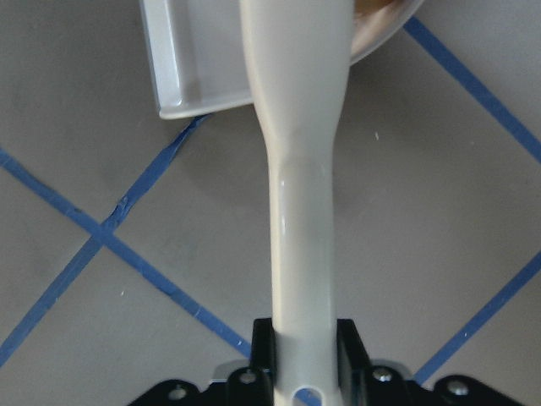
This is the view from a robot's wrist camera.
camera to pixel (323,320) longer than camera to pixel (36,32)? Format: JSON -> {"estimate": false}
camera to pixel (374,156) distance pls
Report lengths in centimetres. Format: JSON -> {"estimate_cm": 29.2}
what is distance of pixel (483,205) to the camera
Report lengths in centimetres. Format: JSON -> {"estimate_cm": 29.5}
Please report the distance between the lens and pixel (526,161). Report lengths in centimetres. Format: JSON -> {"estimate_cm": 28.9}
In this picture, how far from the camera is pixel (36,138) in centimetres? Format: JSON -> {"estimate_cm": 29.3}
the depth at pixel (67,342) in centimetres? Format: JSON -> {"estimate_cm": 32.2}
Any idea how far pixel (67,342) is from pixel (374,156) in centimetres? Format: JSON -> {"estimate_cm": 29.0}
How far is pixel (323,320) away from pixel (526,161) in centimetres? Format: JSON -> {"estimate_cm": 23.6}
